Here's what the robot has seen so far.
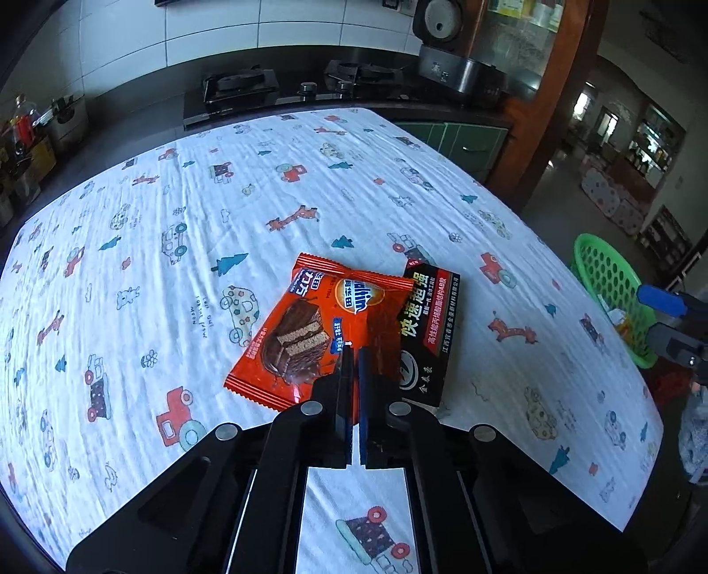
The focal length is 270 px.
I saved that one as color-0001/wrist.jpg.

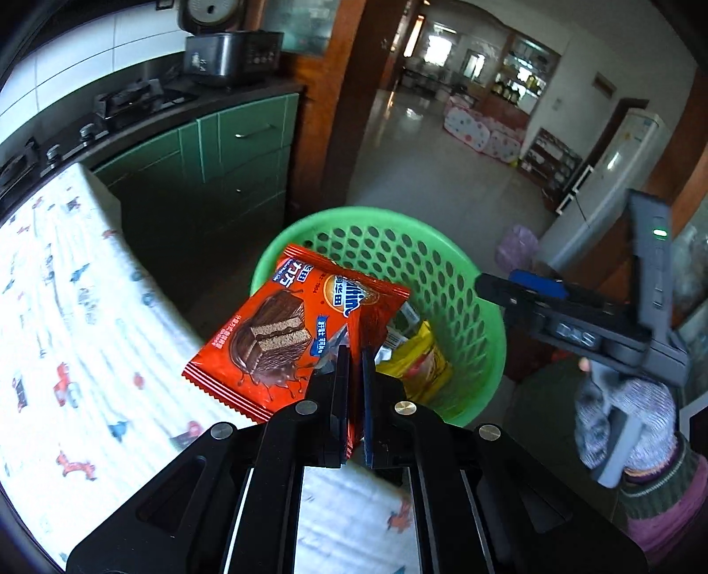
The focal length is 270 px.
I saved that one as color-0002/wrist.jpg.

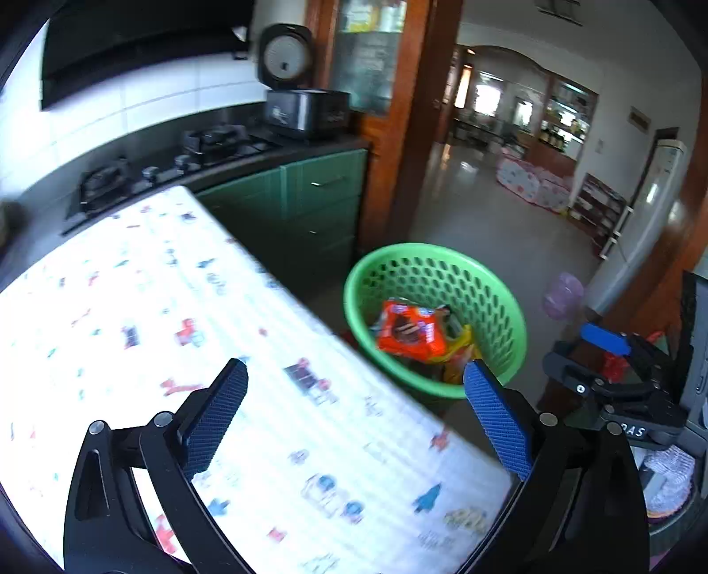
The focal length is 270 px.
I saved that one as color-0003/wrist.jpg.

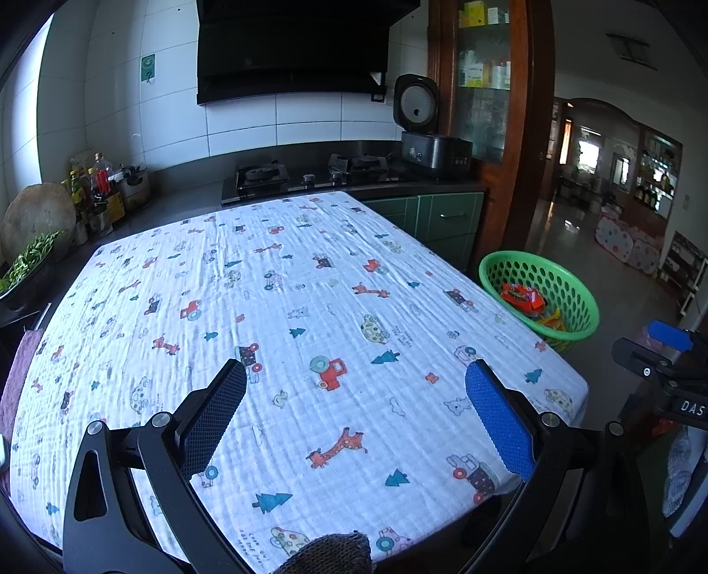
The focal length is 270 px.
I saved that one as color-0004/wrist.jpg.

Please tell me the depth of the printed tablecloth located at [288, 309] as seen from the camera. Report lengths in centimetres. About 34.4cm
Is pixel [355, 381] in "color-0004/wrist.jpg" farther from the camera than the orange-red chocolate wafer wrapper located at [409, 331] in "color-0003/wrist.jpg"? No
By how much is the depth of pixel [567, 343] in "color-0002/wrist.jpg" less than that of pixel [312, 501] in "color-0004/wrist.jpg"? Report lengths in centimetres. 4.4cm
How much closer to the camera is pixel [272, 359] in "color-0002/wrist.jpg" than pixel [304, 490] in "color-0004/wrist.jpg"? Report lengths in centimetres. 3.6cm
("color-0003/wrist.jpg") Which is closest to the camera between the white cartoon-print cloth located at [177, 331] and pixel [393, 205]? The white cartoon-print cloth located at [177, 331]
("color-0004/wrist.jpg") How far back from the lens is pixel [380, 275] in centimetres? About 41.5cm
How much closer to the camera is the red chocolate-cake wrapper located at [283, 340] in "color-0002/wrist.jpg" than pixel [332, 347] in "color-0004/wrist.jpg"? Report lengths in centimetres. 15.8cm
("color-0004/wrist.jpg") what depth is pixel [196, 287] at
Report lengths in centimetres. About 37.7cm
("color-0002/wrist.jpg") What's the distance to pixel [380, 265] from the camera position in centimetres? About 39.8cm
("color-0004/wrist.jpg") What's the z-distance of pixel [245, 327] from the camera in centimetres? About 31.2cm
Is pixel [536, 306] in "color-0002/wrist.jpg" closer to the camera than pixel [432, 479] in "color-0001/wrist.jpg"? No
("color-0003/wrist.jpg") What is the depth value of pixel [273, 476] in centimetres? About 17.1cm
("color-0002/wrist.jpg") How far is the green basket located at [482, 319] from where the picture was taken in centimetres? About 30.1cm
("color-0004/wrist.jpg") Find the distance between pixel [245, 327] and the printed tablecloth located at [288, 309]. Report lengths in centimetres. About 6.1cm
